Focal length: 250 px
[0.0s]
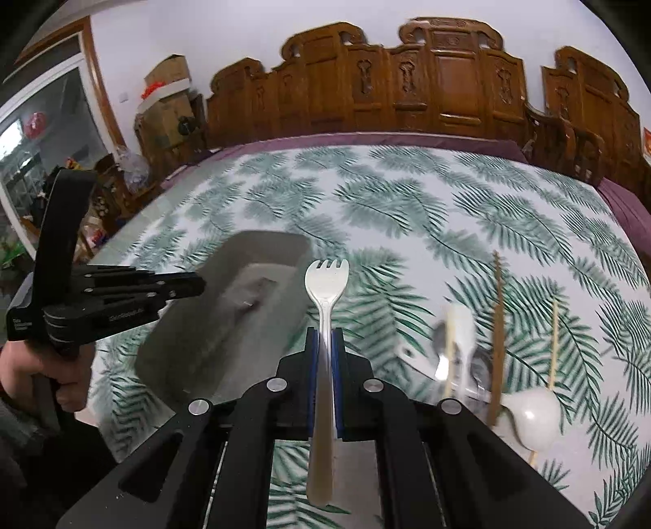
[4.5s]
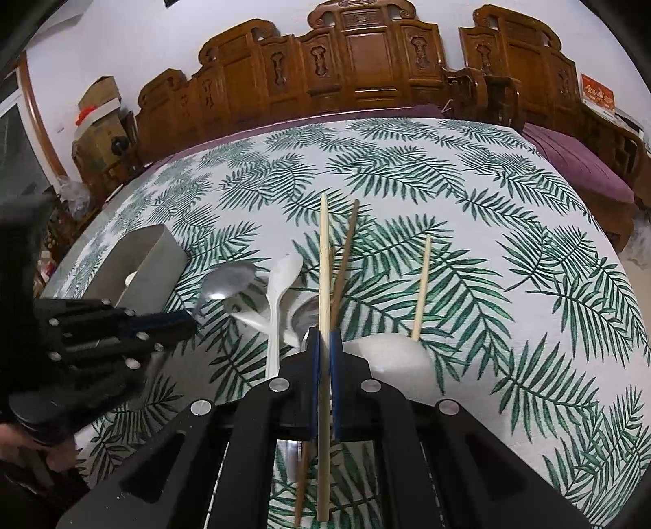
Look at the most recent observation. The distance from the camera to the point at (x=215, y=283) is 18.1 cm.
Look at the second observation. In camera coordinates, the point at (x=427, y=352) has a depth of 15.0 cm.
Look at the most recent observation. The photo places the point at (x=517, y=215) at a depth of 21.9 cm.
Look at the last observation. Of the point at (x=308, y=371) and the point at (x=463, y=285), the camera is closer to the point at (x=308, y=371).
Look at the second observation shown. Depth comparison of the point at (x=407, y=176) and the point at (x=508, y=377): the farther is the point at (x=407, y=176).
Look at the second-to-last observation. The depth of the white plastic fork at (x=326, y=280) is 13.9 cm.
